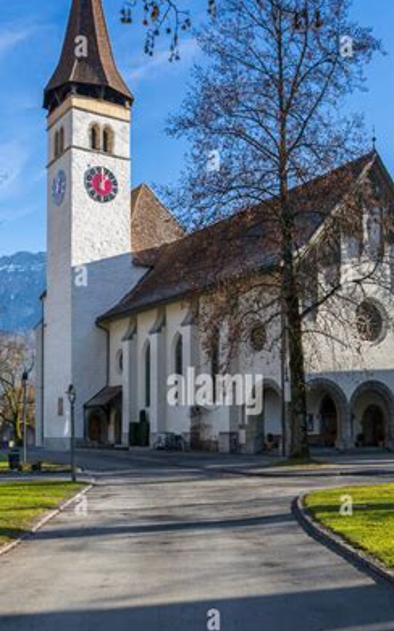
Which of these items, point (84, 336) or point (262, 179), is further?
point (84, 336)

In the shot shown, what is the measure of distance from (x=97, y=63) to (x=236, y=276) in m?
36.7

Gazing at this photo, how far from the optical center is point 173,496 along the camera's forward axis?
19690mm

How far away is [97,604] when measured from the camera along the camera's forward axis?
771 cm

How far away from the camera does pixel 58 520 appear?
15.2m

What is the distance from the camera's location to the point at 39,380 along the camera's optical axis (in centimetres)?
6370

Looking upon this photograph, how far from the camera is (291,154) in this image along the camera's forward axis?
29.2m

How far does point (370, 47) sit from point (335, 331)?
1754cm

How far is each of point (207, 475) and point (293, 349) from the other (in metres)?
5.47

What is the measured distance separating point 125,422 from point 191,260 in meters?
24.5

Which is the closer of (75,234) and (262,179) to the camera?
(262,179)

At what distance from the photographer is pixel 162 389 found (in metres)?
48.4

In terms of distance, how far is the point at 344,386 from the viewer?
141ft

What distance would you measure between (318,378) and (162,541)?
31.1 meters

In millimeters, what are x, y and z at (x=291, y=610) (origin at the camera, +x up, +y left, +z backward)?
(-2841, -912, -7233)

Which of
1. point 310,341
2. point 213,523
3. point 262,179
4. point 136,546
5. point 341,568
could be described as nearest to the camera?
point 341,568

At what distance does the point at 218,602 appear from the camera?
7.63 metres

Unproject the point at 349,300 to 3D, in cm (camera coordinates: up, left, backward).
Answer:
(51, -572, -2964)

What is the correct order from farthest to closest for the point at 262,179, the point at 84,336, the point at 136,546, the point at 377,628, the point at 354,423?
1. the point at 84,336
2. the point at 354,423
3. the point at 262,179
4. the point at 136,546
5. the point at 377,628

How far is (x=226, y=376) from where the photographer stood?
4192cm

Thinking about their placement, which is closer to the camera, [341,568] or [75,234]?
[341,568]

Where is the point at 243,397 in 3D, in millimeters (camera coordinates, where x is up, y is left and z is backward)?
(-4348, -2431, -41142)

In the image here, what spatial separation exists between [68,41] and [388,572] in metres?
58.6
